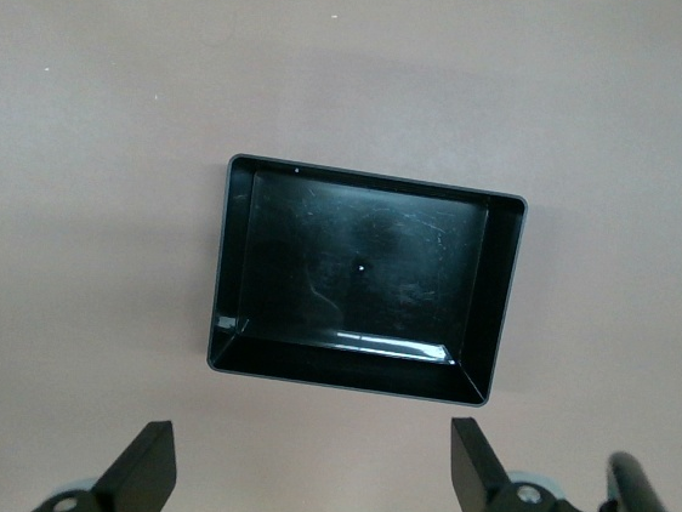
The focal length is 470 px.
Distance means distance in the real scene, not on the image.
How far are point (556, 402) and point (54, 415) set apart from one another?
69.6cm

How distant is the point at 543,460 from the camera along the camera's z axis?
0.65 metres

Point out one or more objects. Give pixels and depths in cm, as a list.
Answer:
- box (354, 277): 61.4 cm

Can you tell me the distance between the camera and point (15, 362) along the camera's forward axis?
642mm

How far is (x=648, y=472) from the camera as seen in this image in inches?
25.55

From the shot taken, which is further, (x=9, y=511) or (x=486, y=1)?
(x=9, y=511)

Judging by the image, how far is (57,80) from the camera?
23.07 inches

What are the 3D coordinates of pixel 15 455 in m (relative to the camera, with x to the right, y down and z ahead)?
(-0.462, 0.283, 0.663)

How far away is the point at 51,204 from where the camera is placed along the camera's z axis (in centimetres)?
61.0

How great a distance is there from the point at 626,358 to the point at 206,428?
581 mm

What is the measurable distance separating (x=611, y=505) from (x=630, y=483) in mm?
19

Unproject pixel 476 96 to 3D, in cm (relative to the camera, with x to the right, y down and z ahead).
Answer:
(16.8, -19.8, 58.0)

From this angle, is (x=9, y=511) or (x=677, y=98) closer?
(x=677, y=98)

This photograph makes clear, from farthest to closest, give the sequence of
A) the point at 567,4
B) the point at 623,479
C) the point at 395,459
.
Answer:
the point at 395,459 → the point at 567,4 → the point at 623,479

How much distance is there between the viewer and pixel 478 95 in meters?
0.58

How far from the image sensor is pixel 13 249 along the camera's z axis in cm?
61.9

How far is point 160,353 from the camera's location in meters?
0.64

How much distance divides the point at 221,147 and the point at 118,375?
13.47 inches
